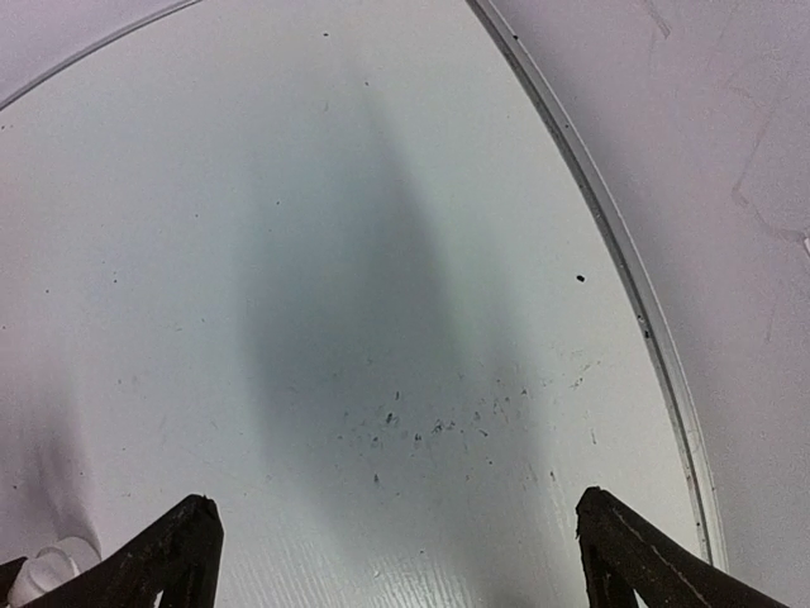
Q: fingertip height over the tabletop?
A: 129 mm
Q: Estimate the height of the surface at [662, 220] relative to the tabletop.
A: 27 mm
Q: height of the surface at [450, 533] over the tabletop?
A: 0 mm
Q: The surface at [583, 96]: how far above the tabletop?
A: 19 mm
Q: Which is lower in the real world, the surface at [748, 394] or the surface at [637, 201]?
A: the surface at [637, 201]
